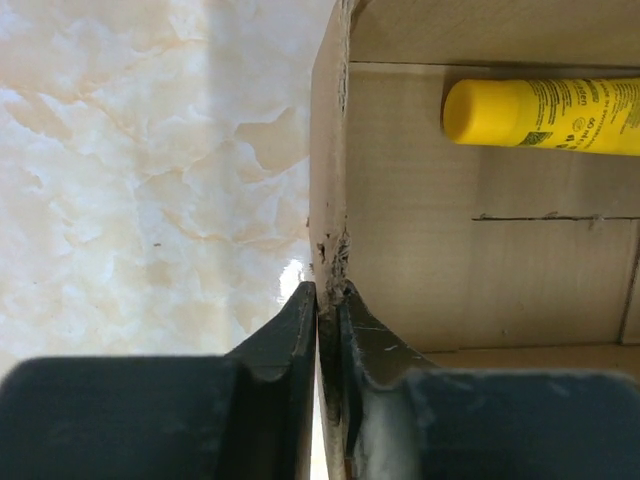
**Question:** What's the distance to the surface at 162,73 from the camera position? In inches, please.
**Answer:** The surface at 162,73 sits about 7.2 in away.

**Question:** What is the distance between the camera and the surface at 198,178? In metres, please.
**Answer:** Estimated at 0.200 m.

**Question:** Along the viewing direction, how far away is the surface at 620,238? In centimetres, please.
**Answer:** It's 22.8 cm away.

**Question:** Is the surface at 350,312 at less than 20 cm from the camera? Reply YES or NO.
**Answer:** YES

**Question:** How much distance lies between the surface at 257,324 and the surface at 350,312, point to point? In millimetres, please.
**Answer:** 131 mm

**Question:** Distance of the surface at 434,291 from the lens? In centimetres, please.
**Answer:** Somewhere near 22.8 cm.

